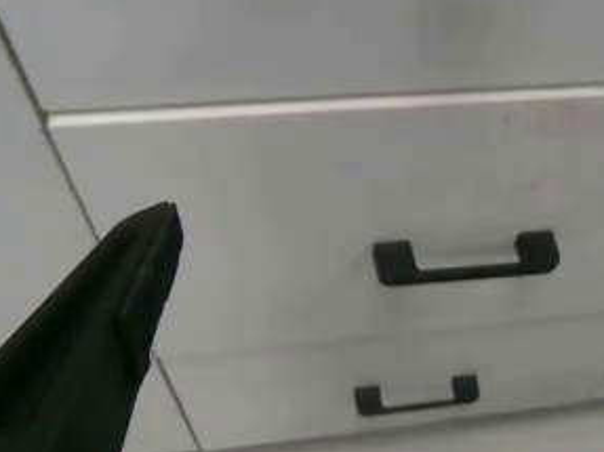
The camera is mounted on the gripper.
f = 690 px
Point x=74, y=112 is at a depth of 31.1 centimetres.
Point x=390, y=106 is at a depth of 31.4 centimetres.
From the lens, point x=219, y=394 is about 53.6 centimetres away.
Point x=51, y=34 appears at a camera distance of 28.0 centimetres.
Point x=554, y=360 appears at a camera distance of 54.1 centimetres.
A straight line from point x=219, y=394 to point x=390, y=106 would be 30.6 centimetres long.
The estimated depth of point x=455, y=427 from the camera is 71.3 centimetres.
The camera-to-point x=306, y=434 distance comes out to 61.8 centimetres.
